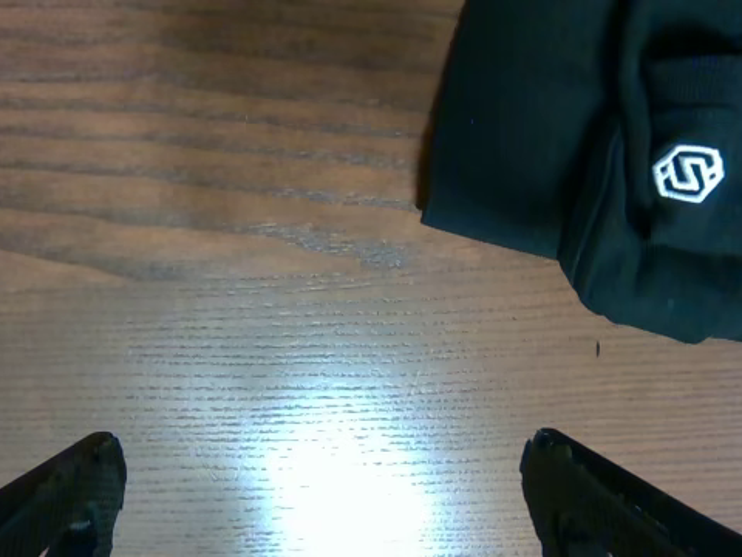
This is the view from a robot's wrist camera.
A vertical line starts at the photo's centre and slides sideways. To reach a side edge without ever crossing the white logo at (687, 170), which way should it slide, left or right?
A. left B. right

A

Turning the picture 90 degrees clockwise into portrait, which half would hold the black garment at (594, 84), the bottom or top?
A. top B. bottom

B

After flipping this image so left swaps with right, is the white logo at (687, 170) on the right or left?
A. right B. left

B

